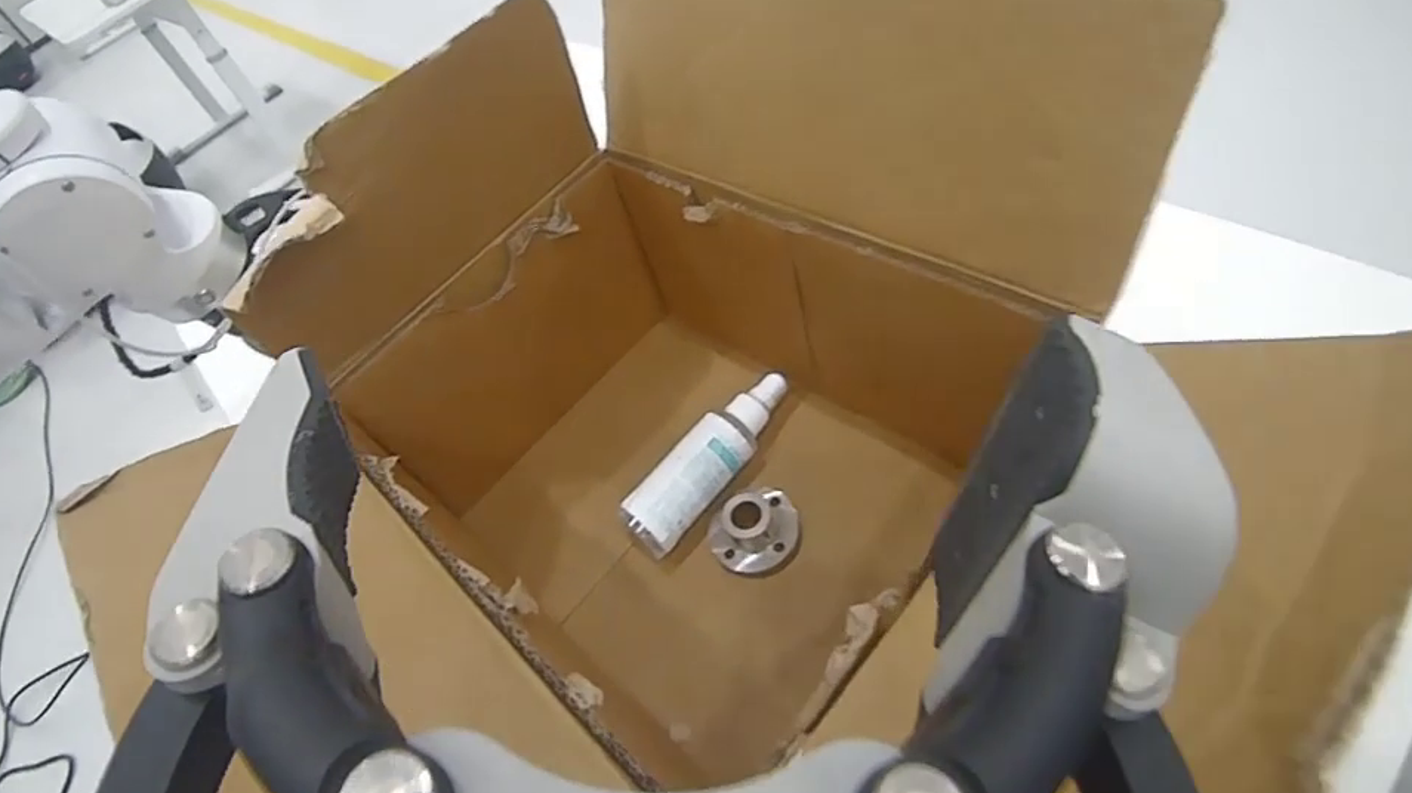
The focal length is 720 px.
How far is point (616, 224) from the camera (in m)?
0.48
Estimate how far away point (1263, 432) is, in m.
0.20
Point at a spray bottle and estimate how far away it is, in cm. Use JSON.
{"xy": [697, 466], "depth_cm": 43.1}
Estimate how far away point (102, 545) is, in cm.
28.4
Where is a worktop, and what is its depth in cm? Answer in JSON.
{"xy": [1306, 270], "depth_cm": 42.8}
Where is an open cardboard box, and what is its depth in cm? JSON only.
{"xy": [903, 120], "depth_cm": 30.4}
